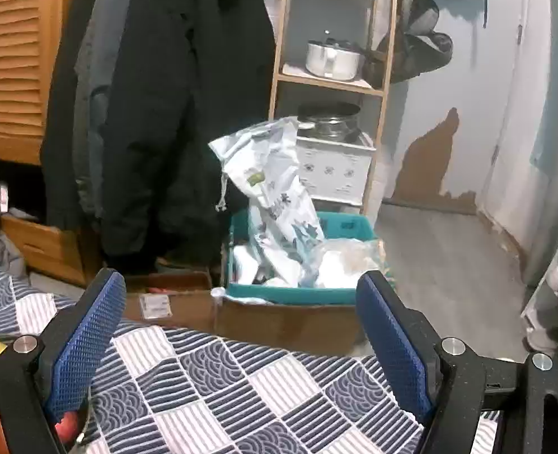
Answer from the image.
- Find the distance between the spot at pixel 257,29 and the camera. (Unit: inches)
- 32.5 inches
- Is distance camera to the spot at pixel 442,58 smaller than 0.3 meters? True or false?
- False
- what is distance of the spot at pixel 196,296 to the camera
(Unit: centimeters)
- 86.5 centimeters
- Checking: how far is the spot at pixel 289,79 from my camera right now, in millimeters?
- 792 millimeters
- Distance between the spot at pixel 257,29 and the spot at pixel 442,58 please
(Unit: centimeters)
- 50.5 centimeters
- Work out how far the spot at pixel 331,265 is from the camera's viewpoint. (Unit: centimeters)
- 72.1 centimeters
